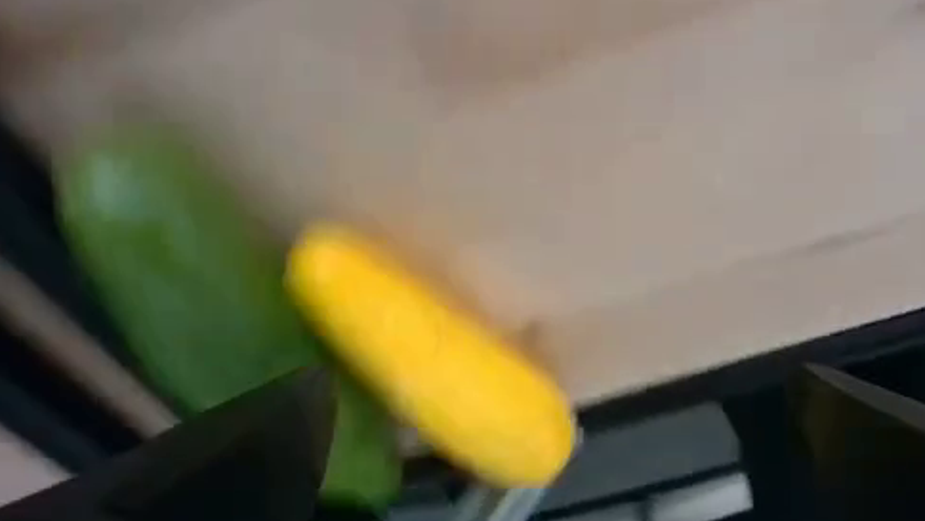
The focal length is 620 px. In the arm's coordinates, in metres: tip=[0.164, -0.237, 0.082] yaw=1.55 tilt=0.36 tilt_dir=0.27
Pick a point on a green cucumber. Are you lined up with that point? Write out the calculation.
Green cucumber: at (185, 283)
Going straight down, the gripper lands at: (511, 138)
Gap right in the image ≈ -0.095 m
Gap up in the image ≈ -0.024 m
Image right, in the arm's axes = (cos(yaw), sin(yaw)) = (cos(1.55), sin(1.55)) = (0.021, 1.000)
Image up, in the arm's axes = (-sin(yaw), cos(yaw)) = (-1.000, 0.021)
Move = gap right × image right + gap up × image up = -0.095 × (0.021, 1.000) + (-0.024) × (-1.000, 0.021) = (0.022, -0.096) m
New position = tip + move = (0.164, -0.237) + (0.022, -0.096) = (0.186, -0.333) m
Distance to move = √(0.022² + (-0.096)²) = 0.098 m
Lined up (within 0.02 m)? 0.098 ≥ 0.02, so no
